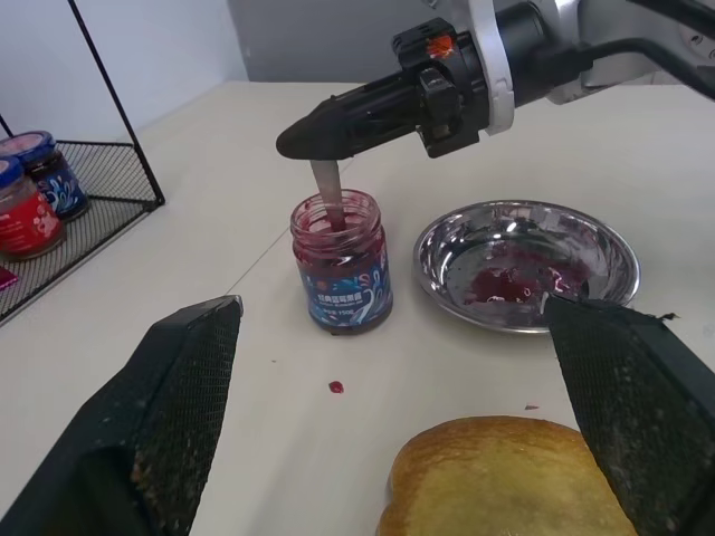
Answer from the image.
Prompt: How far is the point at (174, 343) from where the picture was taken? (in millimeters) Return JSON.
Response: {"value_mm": 71}

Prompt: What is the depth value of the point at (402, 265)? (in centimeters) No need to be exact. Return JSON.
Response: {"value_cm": 34}

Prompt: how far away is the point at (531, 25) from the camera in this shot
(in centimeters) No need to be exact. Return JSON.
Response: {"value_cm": 20}

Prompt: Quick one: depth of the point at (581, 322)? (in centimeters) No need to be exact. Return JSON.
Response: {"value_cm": 9}

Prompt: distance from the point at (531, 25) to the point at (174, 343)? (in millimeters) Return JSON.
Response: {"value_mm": 212}

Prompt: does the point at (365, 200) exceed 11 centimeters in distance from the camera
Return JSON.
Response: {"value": true}

